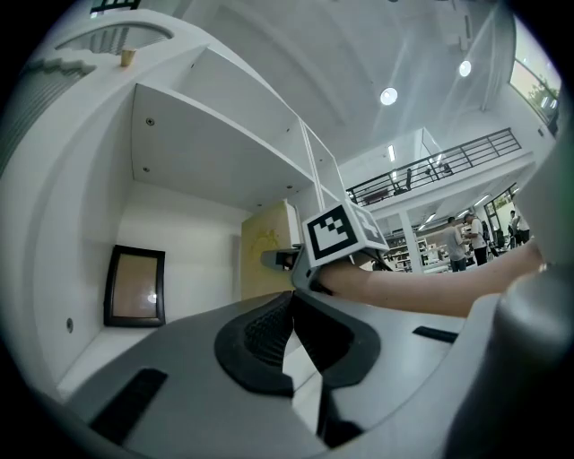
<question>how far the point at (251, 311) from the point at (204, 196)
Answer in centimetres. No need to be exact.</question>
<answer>Roughly 36 centimetres in a straight line.</answer>
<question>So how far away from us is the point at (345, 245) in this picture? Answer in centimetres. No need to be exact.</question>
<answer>It's about 13 centimetres away.</answer>
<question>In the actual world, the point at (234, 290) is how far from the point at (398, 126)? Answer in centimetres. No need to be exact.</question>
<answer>530 centimetres or so.</answer>
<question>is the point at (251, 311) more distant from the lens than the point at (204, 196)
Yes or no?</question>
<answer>No.</answer>
